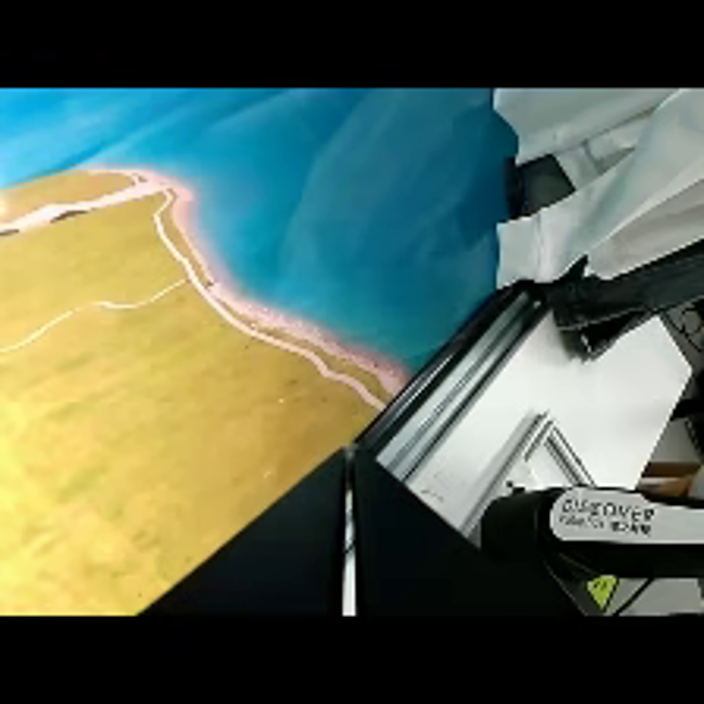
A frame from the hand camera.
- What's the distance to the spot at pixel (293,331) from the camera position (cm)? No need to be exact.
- Approx. 72 cm.
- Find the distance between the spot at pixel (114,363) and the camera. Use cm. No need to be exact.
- Approx. 60 cm.
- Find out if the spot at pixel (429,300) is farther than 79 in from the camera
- No.
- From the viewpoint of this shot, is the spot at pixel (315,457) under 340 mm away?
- No.
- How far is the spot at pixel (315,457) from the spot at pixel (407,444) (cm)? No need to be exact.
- Approx. 12 cm.
